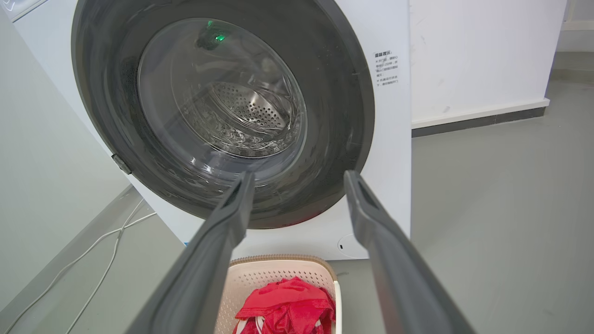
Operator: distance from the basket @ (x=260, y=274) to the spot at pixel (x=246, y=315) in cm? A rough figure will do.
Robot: 9 cm
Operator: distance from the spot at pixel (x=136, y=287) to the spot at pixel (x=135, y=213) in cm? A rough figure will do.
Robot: 54 cm
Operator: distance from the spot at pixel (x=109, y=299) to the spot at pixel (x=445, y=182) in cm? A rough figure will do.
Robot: 124 cm
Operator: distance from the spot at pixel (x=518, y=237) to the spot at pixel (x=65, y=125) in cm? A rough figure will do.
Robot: 174 cm
